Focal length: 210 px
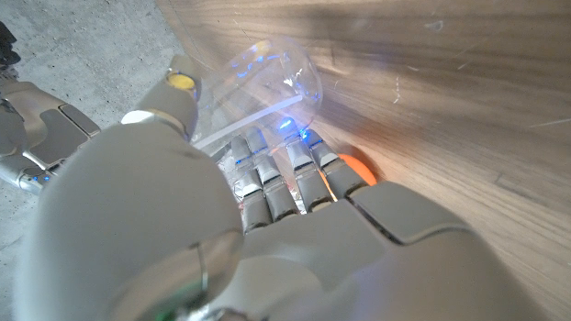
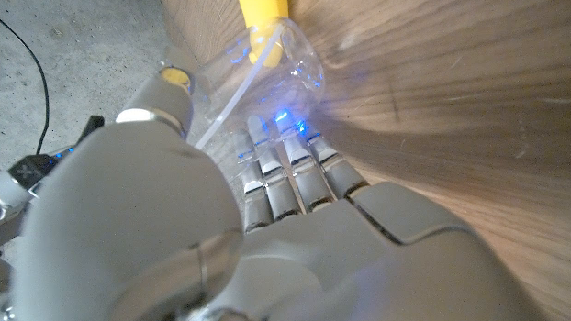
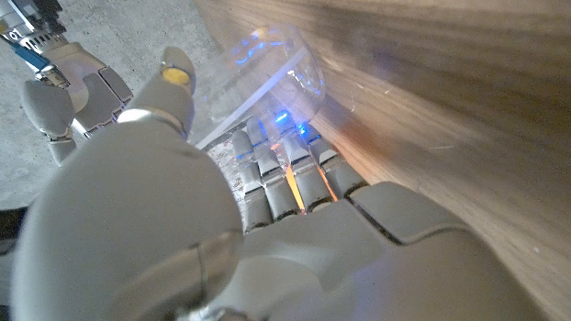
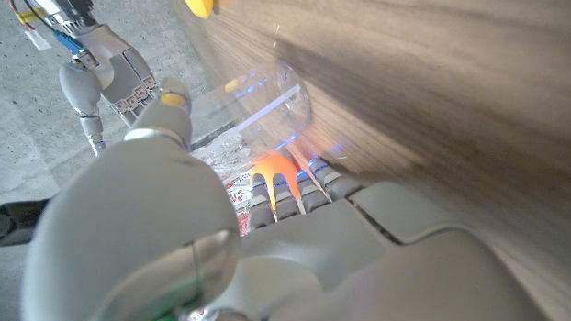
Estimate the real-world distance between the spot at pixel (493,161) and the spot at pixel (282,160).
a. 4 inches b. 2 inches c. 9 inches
c.
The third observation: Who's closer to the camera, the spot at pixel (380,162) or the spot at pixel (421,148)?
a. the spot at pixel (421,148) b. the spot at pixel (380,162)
a.
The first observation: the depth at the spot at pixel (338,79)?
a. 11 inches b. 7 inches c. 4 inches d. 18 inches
b.
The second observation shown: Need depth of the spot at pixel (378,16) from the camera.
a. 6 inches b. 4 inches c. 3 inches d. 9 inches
b.
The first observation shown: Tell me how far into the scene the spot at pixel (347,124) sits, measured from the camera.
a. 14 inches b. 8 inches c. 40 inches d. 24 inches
b.
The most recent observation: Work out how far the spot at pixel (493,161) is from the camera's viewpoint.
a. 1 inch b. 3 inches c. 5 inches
b.
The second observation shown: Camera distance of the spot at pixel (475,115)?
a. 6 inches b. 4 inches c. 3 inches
b.
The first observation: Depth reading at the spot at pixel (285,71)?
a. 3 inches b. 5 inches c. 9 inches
b.
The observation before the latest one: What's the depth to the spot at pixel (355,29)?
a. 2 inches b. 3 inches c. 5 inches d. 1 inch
c.
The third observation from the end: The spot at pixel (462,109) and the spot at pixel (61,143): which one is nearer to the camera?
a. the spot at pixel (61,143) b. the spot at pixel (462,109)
b.
